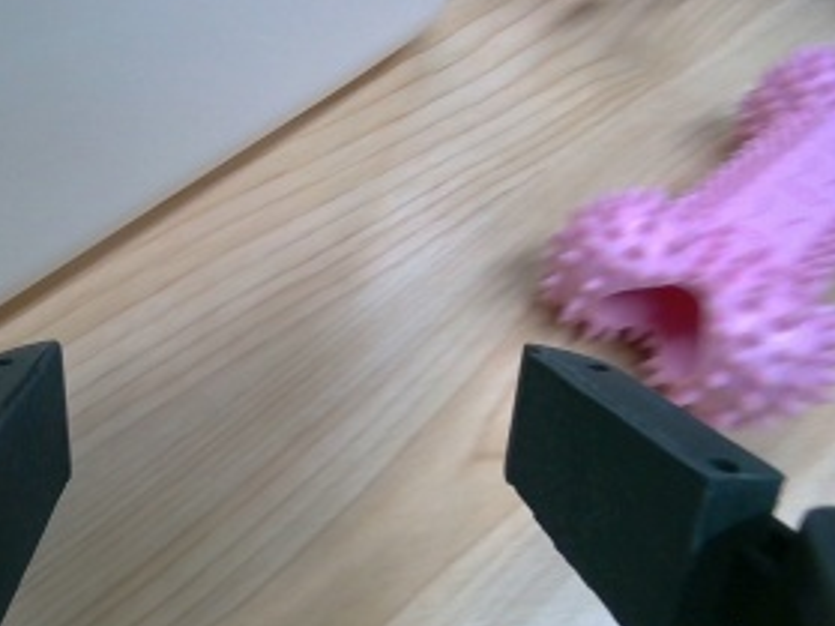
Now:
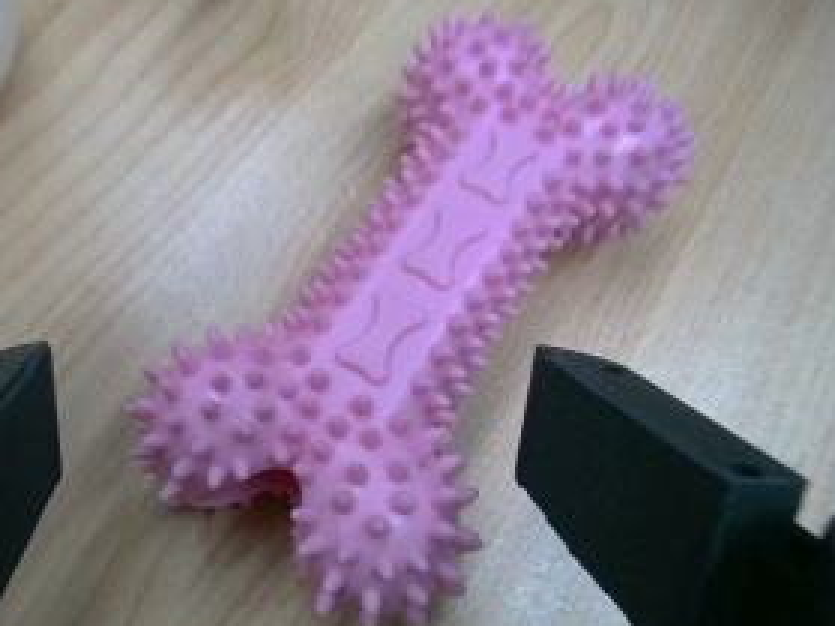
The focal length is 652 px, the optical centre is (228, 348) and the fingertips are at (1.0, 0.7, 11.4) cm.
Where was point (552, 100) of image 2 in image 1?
out of view
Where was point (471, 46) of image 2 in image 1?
out of view
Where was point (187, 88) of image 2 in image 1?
[549, 70]
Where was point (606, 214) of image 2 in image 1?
out of view
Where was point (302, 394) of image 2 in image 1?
[710, 239]
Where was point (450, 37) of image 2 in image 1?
[811, 57]
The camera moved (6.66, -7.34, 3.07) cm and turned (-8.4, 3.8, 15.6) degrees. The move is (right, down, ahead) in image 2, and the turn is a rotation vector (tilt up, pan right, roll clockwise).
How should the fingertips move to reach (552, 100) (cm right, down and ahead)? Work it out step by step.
In image 1: out of view, so can't triangulate
Depth ≈ 11.9 cm
Right of the camera = (x - centre x) · depth / focal length = (552 - 228) · 11.9 / 652 = 5.9 cm
Down from the camera = (y - centre y) · depth / focal length = (100 - 348) · 11.9 / 652 = -4.5 cm
From the fingertips = (right, down, depth) - fingertips = (5.9, -4.5, 11.9) - (1.0, 0.7, 11.4) = (4.9, -5.2, 0.5) cm
Is that point where the fingertips would close? no
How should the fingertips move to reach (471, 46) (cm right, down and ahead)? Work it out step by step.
In image 1: out of view, so can't triangulate
Depth ≈ 12.6 cm
Right of the camera = (x - centre x) · depth / focal length = (471 - 228) · 12.6 / 652 = 4.7 cm
Down from the camera = (y - centre y) · depth / focal length = (46 - 348) · 12.6 / 652 = -5.8 cm
From the fingertips = (right, down, depth) - fingertips = (4.7, -5.8, 12.6) - (1.0, 0.7, 11.4) = (3.7, -6.5, 1.2) cm
Is that point where the fingertips would close? no
